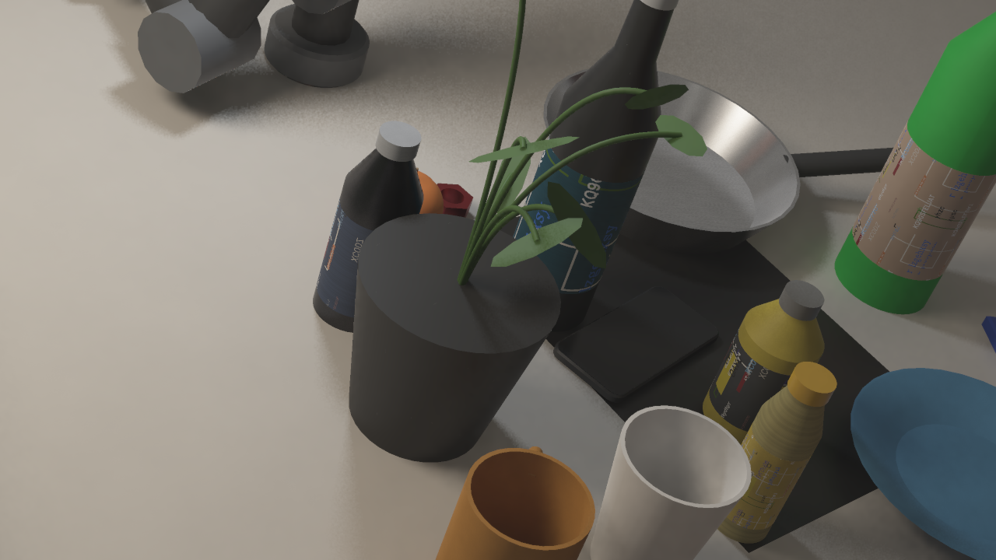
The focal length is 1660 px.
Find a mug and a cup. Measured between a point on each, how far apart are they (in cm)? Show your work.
Mug: at (519, 509), depth ≈ 106.2 cm
Cup: at (677, 469), depth ≈ 112.7 cm
Offset across the image ≈ 11.0 cm
Depth offset = 112.7 - 106.2 = 6.5 cm
Straight-line distance = sqrt(offset across the image^2 + depth offset^2) = sqrt(11.0^2 + 6.5^2) = 12.8 cm
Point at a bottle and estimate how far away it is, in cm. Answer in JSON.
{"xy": [364, 211], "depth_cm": 116.8}
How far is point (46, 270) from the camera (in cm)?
119.8
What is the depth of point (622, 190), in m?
1.22
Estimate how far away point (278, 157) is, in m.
1.38
